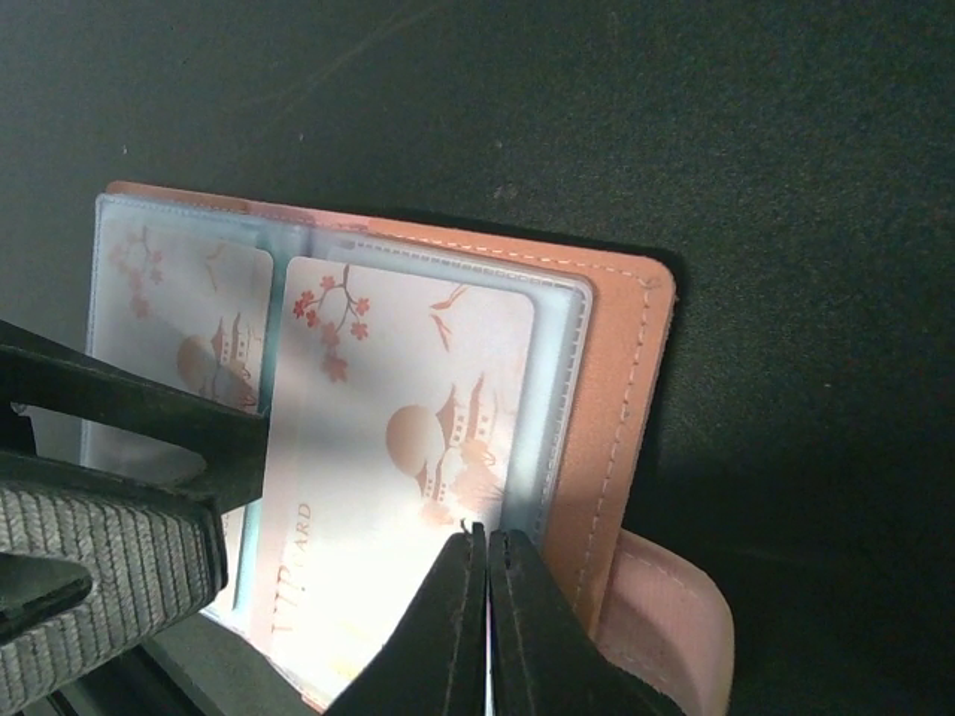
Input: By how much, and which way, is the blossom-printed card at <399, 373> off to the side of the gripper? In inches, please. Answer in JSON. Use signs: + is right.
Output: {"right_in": -0.6}
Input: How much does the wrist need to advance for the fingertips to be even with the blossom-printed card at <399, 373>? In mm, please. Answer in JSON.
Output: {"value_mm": 20}
